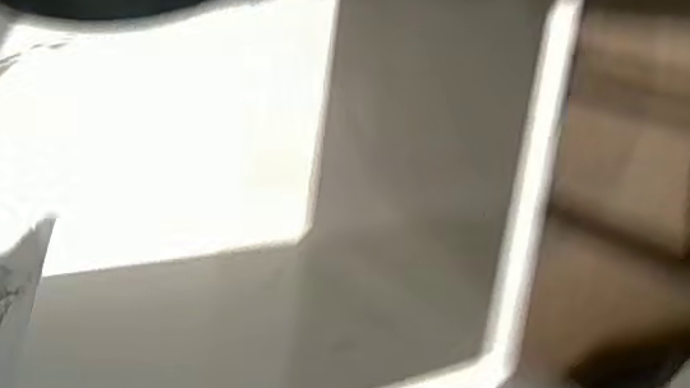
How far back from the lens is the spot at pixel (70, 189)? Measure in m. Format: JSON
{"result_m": 0.395}
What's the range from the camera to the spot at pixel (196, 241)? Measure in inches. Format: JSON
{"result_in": 17.4}
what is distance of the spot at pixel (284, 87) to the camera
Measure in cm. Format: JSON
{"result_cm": 44.6}
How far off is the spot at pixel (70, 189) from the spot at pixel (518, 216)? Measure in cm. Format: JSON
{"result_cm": 21.0}
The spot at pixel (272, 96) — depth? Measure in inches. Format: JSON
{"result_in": 17.4}
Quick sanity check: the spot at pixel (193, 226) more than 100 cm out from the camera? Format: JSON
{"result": false}
